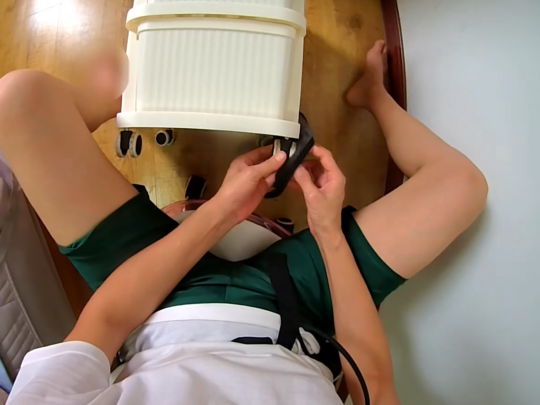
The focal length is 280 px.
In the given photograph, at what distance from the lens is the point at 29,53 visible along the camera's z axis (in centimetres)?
54.4

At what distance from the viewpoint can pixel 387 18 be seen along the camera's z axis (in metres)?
0.65

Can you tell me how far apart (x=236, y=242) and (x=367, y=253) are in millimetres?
232

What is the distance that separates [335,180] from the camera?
0.40m

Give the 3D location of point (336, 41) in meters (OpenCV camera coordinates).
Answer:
(0.205, -0.461, 0.701)

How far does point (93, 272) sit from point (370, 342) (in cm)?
40.4

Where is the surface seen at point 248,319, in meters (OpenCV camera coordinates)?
(-0.023, 0.143, 0.323)

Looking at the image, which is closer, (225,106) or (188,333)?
(188,333)

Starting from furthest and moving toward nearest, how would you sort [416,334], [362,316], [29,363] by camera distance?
[416,334] > [362,316] > [29,363]

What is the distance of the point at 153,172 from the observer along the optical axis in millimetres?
722

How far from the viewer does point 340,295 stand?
14.95 inches

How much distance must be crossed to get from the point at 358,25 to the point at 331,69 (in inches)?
7.03

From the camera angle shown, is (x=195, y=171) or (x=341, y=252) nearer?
(x=341, y=252)

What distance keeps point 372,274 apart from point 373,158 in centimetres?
47.8

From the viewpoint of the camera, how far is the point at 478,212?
35.2 cm

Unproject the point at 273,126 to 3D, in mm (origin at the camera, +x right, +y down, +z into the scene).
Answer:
(6, -106, 385)

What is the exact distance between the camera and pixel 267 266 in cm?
43.7

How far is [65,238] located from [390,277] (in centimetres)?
47.5

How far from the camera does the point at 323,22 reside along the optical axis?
685 millimetres

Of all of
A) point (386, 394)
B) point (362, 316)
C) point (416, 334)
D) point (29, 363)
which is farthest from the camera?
point (416, 334)

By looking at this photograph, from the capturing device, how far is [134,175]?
28.04 inches

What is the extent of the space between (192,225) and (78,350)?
0.716 feet

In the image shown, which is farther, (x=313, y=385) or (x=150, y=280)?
(x=150, y=280)
